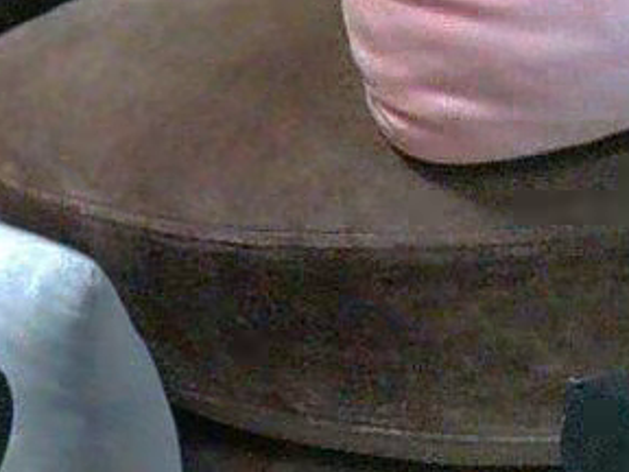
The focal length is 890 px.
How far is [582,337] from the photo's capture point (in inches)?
14.71

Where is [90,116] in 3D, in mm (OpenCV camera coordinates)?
(-113, -60, 447)

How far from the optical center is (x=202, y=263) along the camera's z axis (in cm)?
40.0

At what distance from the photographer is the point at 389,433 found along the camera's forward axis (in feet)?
1.448

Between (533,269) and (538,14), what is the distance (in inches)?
3.93

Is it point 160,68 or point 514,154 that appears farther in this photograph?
point 160,68

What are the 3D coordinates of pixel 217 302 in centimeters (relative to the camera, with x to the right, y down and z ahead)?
(-4.5, 3.2, 41.2)

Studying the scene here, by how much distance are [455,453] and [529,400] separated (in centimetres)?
5.7

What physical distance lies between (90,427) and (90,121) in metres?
0.162

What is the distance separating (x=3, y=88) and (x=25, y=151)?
0.072 m

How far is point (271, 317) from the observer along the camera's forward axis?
0.407 metres

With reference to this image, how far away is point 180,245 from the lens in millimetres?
402

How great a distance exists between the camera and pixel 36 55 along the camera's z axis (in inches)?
20.56

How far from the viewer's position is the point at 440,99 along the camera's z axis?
332 millimetres

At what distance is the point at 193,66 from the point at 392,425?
0.199 metres

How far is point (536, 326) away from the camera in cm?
37.2

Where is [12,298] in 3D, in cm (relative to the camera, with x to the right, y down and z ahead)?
(-12.1, 2.5, 34.3)

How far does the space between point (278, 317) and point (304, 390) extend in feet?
0.165

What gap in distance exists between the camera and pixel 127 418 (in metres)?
0.375
